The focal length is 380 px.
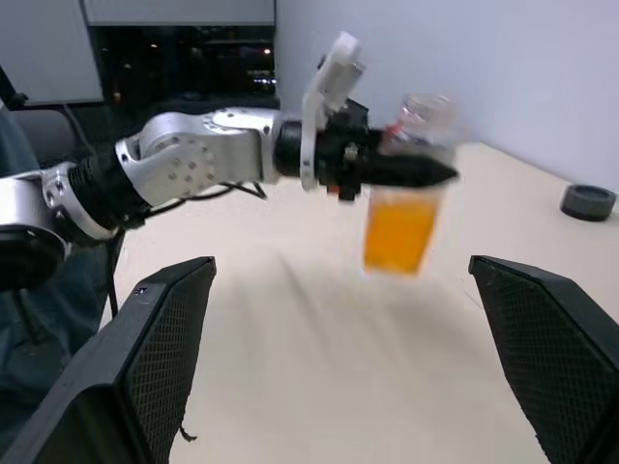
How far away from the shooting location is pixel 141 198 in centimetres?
29.3

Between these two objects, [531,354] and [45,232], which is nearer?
[531,354]

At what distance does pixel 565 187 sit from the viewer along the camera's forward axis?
2.124 ft

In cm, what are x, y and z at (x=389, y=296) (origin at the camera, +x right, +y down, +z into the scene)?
(9.0, 6.7, 40.4)

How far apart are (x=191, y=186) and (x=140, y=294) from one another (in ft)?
0.769

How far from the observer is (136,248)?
481 millimetres

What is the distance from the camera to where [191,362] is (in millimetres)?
83

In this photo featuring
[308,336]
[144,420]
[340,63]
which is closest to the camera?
[144,420]

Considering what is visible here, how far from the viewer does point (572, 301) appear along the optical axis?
0.070 m

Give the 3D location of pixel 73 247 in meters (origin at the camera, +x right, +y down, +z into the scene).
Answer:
(-0.188, 0.011, 0.304)

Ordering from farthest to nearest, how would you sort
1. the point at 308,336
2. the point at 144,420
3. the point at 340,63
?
the point at 308,336, the point at 340,63, the point at 144,420

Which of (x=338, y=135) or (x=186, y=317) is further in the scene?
(x=338, y=135)

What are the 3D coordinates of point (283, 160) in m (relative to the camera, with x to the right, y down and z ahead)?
(-0.017, -0.058, 0.299)

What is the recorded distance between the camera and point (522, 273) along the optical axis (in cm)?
8.1

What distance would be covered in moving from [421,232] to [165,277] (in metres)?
0.286

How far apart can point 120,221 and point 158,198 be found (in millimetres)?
39

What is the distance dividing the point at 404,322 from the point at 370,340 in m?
0.043

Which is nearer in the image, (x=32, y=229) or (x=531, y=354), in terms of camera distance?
(x=531, y=354)

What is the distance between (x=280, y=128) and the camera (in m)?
0.300

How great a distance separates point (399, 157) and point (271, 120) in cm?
10.3

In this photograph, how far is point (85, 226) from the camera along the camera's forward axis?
11.52 inches

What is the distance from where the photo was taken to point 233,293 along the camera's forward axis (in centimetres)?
41.0

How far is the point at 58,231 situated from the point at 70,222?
1.1 centimetres
